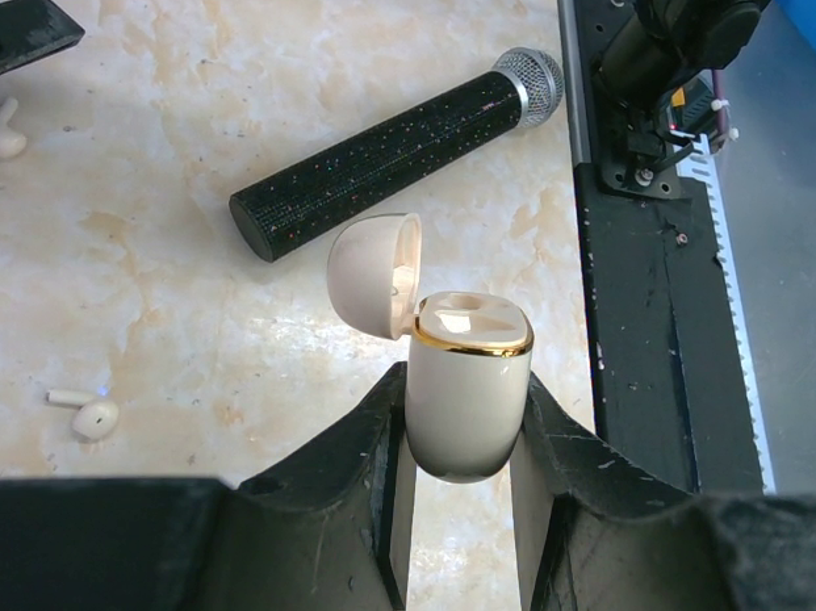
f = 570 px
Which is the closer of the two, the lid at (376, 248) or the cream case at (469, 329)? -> cream case
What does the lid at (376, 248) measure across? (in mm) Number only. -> 20
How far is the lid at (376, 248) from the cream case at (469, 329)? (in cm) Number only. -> 3.3
